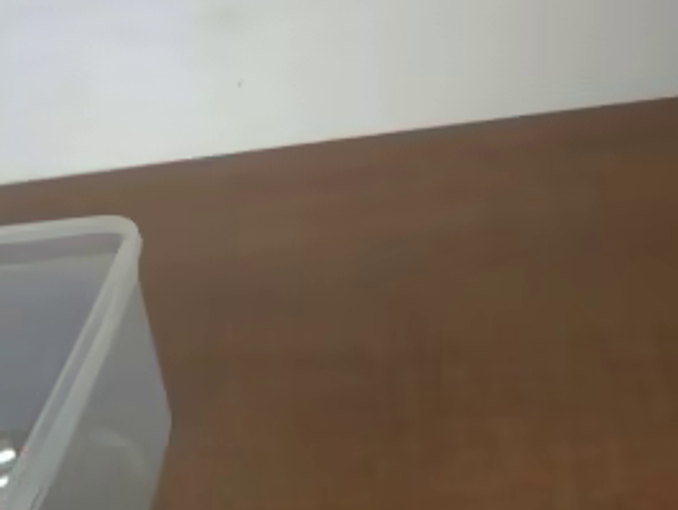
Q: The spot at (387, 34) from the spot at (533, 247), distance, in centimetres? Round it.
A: Roughly 21 cm.
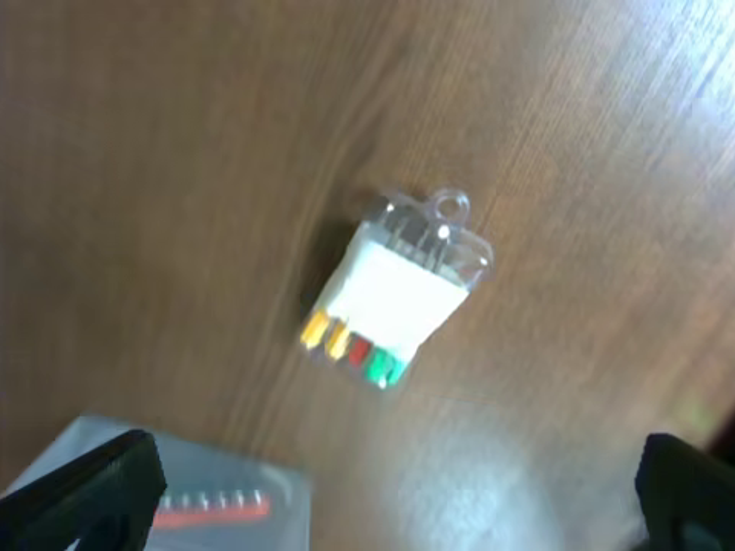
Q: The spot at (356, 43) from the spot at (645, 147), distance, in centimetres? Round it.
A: Roughly 16 cm.
